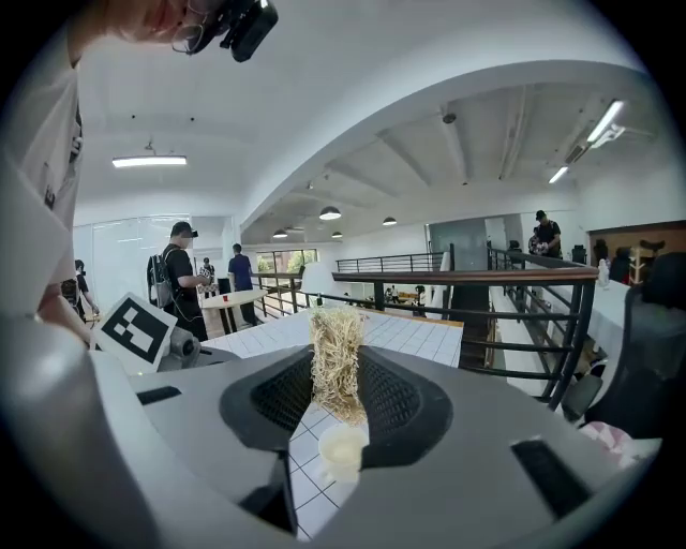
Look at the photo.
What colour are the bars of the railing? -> The railing's bars are black.
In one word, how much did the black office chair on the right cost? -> Unknown
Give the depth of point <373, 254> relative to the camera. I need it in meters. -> Depth: 7.17m.
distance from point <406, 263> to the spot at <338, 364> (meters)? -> About 6.90m apart.
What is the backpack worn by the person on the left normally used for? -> It is normally used for carrying things on a person's back.
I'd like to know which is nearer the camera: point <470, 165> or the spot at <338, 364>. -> The spot at <338, 364>, it seems.
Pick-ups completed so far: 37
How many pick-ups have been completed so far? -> So far, 37 pick-ups have been completed.
